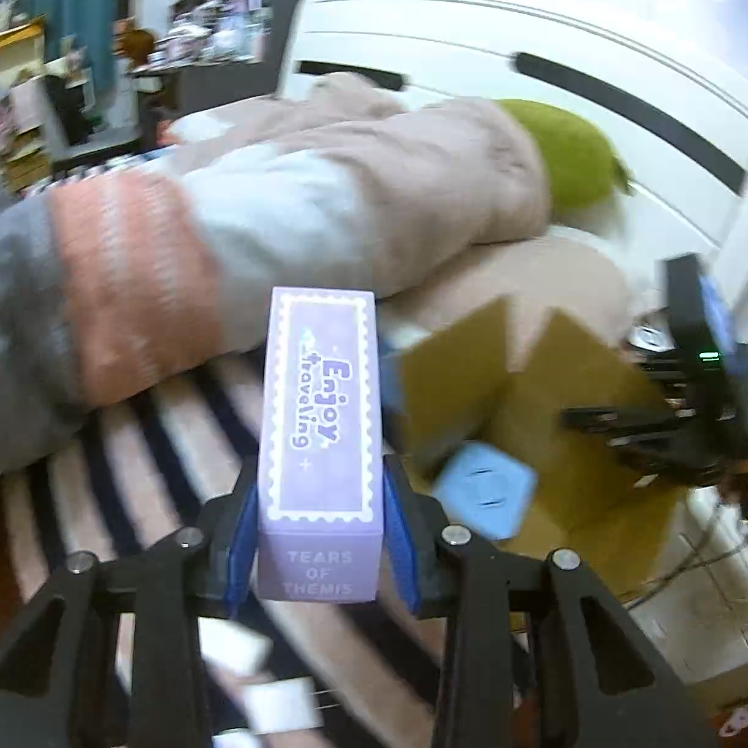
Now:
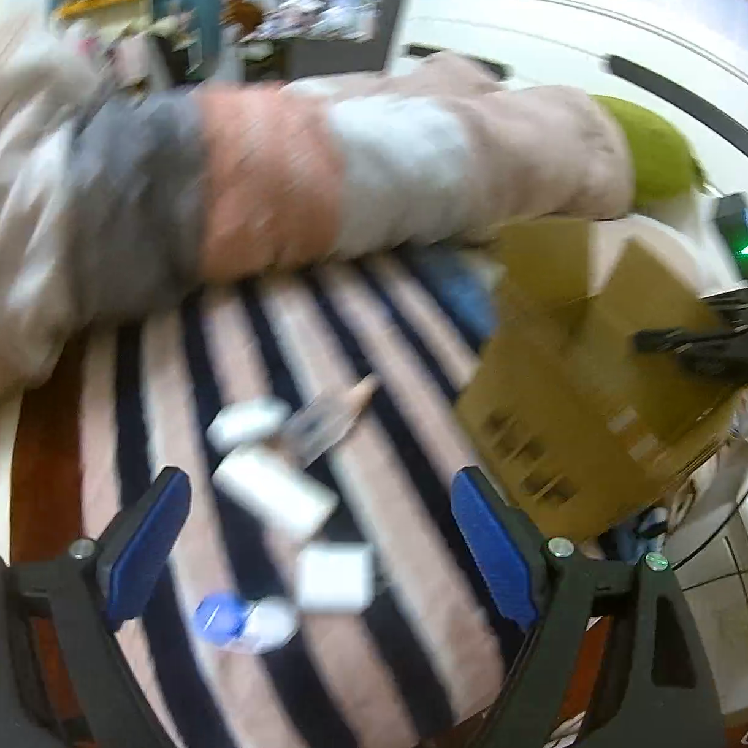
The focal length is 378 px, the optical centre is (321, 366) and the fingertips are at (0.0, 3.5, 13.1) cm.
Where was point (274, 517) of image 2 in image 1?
[215, 665]
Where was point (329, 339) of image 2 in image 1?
[232, 457]
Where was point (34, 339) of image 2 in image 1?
out of view
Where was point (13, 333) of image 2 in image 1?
out of view
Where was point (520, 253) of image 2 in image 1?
[425, 365]
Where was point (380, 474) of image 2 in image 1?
[306, 606]
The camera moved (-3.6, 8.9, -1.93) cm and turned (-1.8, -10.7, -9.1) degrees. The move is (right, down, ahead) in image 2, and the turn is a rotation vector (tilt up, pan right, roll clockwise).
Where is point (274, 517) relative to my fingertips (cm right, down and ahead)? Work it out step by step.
Match in image 1: (215, 665)
Lens distortion: too large to triangulate
Estimated depth ≈ 23.8 cm
Right of the camera ≈ -3.1 cm
Down from the camera ≈ 10.2 cm
Offset = (right, down, depth) − fingertips = (-3.1, 10.2, 23.8) − (0.0, 3.5, 13.1) = (-3.1, 6.7, 10.7) cm
Is that point where the fingertips would close? no
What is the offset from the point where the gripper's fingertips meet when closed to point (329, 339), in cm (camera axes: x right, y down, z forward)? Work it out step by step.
Match in image 1: (232, 457)
Lens distortion: small
Without the rotation = (232, 457) rotated by (1.8, 10.7, 9.1) degrees = (292, 433)
Shift in y = 433 − 339 = 94 px
Pixels from centre = 433 − 366 = 67 px
Depth = (focal length × move down − pixels from centre × move ahead) ÷ shift = (378 × 8.9 − 67 × (-1.93)) ÷ 94 = (3364.2 − (-129.31)) ÷ 94 = 3493.51 ÷ 94 = 37.2 cm
Right of the camera = (x − centre x) × depth ÷ focal length = (329 − 321) × 37.2 ÷ 378 = 0.8 cm
Down from the camera = (y − centre y) × depth ÷ focal length = (339 − 366) × 37.2 ÷ 378 = -2.7 cm
Offset = (right, down, depth) − fingertips = (0.8, -2.7, 37.2) − (0.0, 3.5, 13.1) = (0.8, -6.2, 24.1) cm
Is that point where the fingertips would close? no
